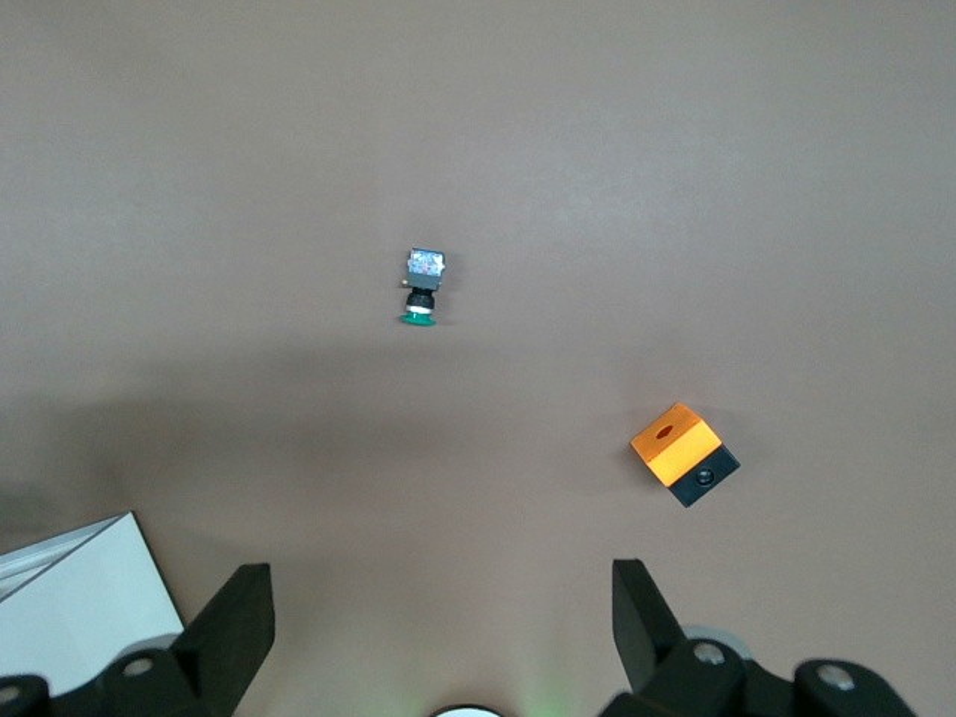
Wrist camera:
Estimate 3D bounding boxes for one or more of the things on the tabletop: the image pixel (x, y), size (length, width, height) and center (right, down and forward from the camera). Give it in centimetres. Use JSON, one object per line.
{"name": "orange and black block", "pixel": [680, 448], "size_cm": [7.4, 7.1, 7.6], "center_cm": [21.4, 9.7, 61.4]}

